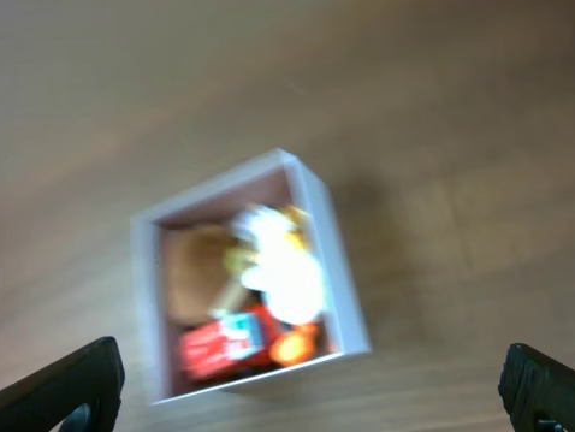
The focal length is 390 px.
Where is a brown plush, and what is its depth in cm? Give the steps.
Position in the image: (197, 246)
Edges: (200, 226), (200, 323)
Apparent size = 323 - 226 = 97 px
Actual size ~ 10.0 cm
Depth = focal length * actual size / apparent size = 390 * 10.0 / 97 = 40.2 cm
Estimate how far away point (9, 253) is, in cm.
63.2
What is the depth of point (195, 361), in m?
0.374
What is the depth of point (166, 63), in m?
0.577
